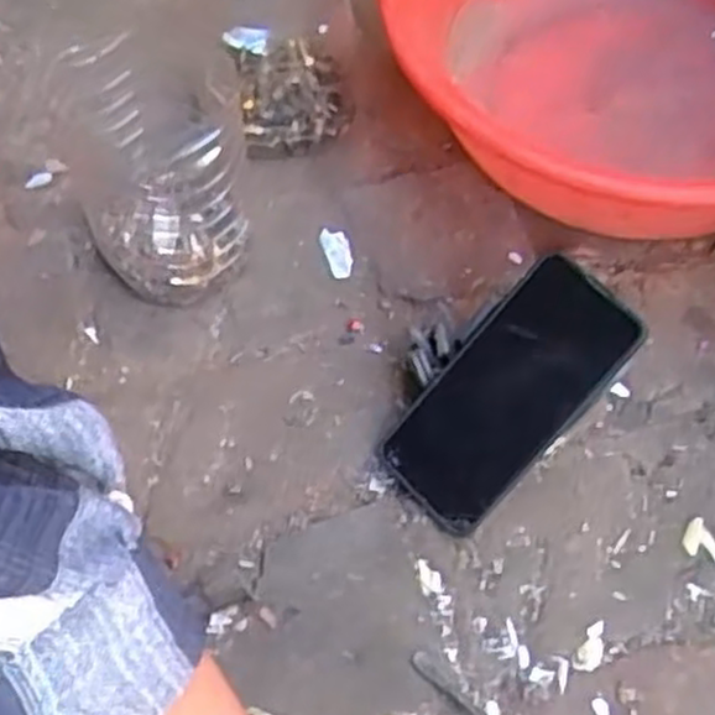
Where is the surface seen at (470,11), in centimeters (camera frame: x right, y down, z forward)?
(8.4, -25.7, 69.3)

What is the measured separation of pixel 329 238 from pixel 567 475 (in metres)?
0.225

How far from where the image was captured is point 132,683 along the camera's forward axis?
26.5 cm

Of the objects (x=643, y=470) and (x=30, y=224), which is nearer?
(x=643, y=470)

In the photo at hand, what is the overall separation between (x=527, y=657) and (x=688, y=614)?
0.298 ft

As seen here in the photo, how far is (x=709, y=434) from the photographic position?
22.34 inches

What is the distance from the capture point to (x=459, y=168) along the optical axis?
0.659 metres

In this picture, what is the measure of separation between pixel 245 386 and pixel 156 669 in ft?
1.108

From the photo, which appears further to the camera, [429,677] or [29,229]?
[29,229]

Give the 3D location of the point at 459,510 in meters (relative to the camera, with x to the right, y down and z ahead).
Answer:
(0.057, 0.084, 0.536)

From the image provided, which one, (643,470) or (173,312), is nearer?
(643,470)

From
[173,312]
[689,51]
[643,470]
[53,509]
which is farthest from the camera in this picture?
[689,51]

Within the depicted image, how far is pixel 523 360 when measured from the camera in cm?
52.3

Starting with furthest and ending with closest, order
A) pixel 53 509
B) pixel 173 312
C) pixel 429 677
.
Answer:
1. pixel 173 312
2. pixel 429 677
3. pixel 53 509

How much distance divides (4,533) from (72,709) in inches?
2.17

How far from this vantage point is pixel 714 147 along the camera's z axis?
671mm

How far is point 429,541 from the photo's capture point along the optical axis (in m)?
0.541

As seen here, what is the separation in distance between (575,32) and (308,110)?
226 millimetres

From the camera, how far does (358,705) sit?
0.503m

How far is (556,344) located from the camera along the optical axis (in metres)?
0.517

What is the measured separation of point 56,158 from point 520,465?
0.403m

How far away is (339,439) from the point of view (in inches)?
22.86

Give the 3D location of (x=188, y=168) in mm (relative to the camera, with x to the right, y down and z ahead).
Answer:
(-93, -105, 533)
